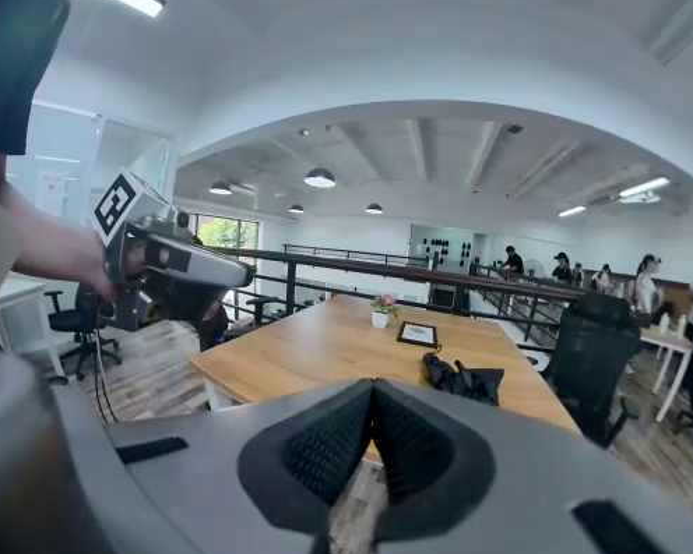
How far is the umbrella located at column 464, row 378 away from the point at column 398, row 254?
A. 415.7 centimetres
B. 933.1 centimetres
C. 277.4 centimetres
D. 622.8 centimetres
D

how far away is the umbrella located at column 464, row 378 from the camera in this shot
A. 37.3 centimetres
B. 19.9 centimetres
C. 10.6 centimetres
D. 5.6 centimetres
A

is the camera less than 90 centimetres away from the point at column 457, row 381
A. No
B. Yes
B

